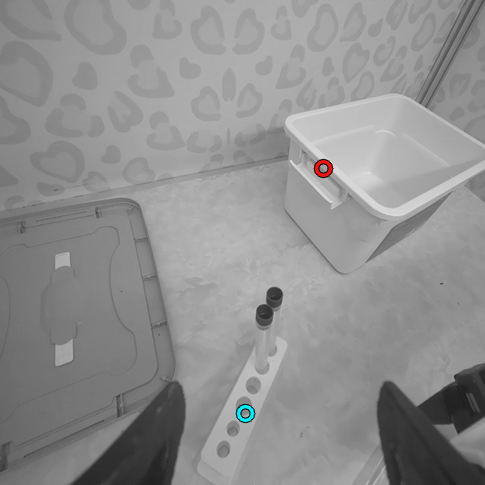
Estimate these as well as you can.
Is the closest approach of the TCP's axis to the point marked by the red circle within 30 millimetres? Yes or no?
no

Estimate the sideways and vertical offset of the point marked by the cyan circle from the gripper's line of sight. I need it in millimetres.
34 millimetres to the left and 202 millimetres down

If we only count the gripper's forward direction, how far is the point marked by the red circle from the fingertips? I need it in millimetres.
319 millimetres

